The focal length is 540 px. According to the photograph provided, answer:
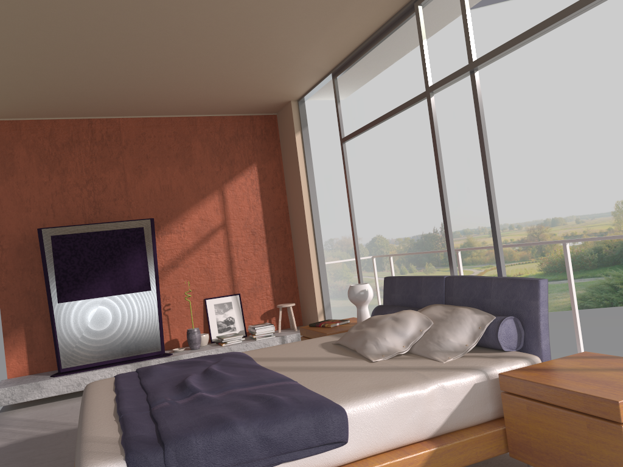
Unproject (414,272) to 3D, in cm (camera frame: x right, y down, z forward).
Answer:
(439, 168, 2309)

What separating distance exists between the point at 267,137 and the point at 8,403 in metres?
4.29

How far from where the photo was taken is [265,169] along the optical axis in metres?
7.20

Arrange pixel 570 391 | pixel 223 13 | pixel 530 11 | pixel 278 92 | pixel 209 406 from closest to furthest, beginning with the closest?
pixel 570 391 → pixel 209 406 → pixel 223 13 → pixel 278 92 → pixel 530 11

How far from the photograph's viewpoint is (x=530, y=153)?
2168 centimetres

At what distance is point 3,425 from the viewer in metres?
4.97

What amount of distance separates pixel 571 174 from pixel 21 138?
66.6 ft

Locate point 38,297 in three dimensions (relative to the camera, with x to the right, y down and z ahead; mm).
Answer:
(-3074, 716, 6077)

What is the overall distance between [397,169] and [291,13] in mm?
19356

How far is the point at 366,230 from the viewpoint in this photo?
23705 millimetres

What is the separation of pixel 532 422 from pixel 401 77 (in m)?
22.4

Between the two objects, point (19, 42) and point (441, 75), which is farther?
point (441, 75)

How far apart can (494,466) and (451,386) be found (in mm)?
662

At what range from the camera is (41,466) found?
3.73 m

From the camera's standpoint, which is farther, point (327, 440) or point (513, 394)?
point (513, 394)

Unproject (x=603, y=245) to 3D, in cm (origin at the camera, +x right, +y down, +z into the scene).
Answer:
(1131, 46, 2091)

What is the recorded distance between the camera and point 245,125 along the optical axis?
7.14 m

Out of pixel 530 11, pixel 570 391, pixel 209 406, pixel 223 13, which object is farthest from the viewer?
pixel 530 11

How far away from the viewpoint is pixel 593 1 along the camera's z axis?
9.45 feet

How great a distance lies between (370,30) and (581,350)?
3.23 m

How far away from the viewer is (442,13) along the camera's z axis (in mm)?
4706

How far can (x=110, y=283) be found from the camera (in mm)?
5963

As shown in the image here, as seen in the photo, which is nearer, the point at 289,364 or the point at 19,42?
the point at 289,364
